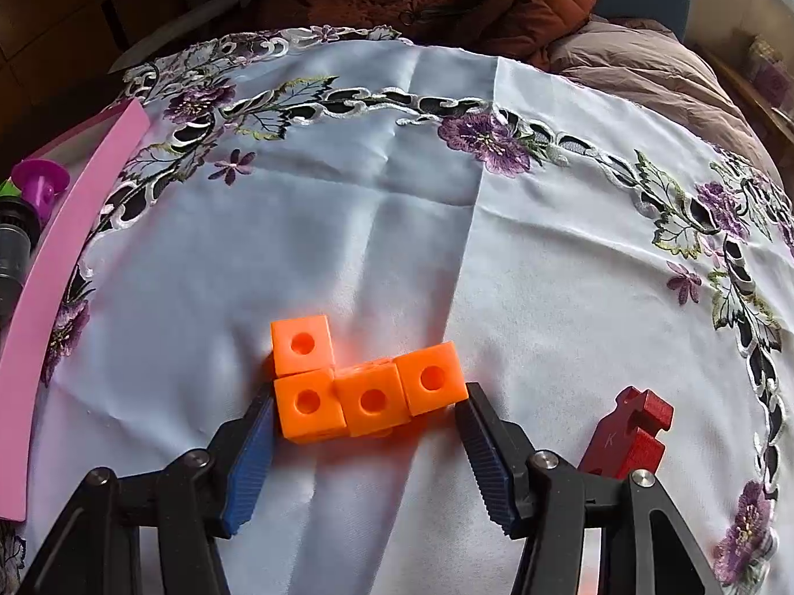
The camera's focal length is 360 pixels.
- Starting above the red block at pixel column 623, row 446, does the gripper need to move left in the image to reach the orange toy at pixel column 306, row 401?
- yes
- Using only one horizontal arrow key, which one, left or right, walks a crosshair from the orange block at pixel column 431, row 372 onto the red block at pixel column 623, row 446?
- right
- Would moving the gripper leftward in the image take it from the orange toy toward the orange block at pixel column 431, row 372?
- no
